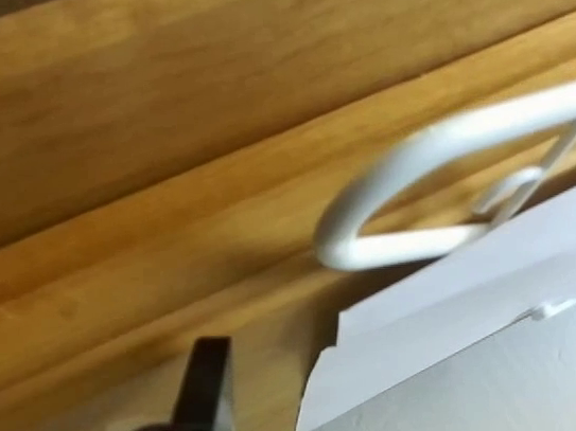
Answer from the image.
direct distance the surface at (349, 49)–the surface at (217, 237):
5.9 cm.
distance camera to the surface at (344, 77):
19.1 cm.
d(the surface at (419, 280), the surface at (498, 347)):
27.1 cm.
the surface at (30, 409) depth from viewpoint:
15.4 cm.
estimated 3D distance, the surface at (344, 77) to the surface at (30, 409):
10.4 cm.
lens-to-surface at (419, 280) distance:
17.3 cm.
depth of the surface at (498, 347):
42.3 cm.
